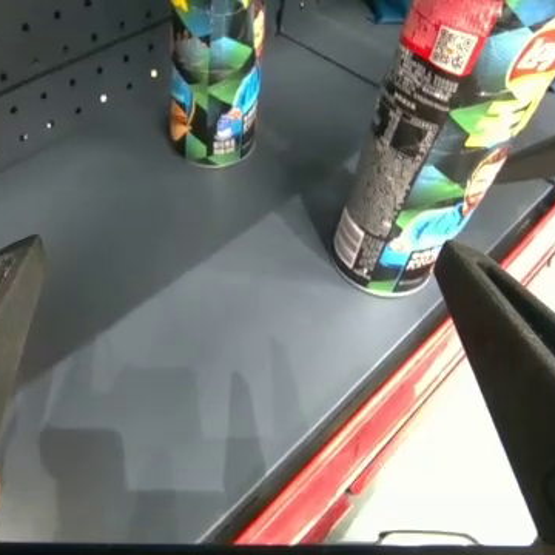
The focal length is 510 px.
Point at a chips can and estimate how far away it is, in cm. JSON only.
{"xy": [486, 48], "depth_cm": 19.4}
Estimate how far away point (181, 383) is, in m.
0.282
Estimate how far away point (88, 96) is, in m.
0.392
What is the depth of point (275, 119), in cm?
42.2
